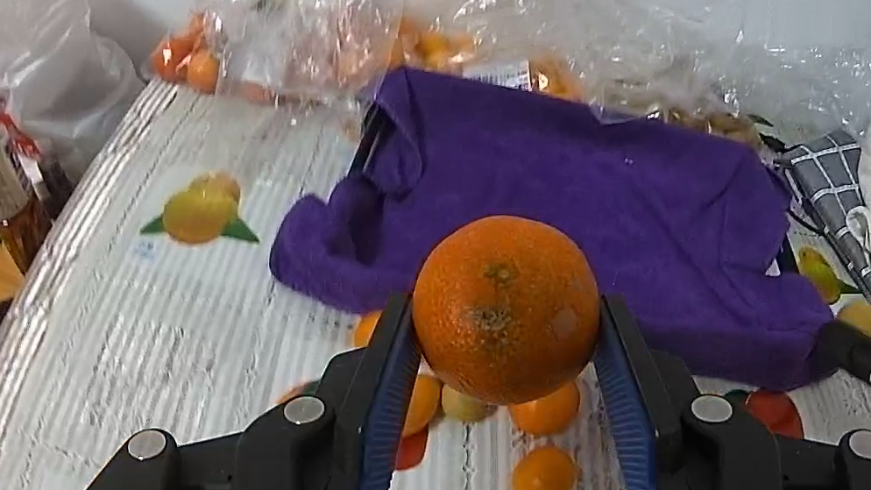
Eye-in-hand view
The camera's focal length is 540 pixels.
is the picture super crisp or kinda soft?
kinda soft
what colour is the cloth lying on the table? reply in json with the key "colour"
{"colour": "purple"}
Edge to edge, how wide is the orange at (506, 308) (centimetres)?
3.9 cm
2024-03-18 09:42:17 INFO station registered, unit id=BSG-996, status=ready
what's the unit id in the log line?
BSG-996
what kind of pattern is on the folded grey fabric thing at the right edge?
white grid lines
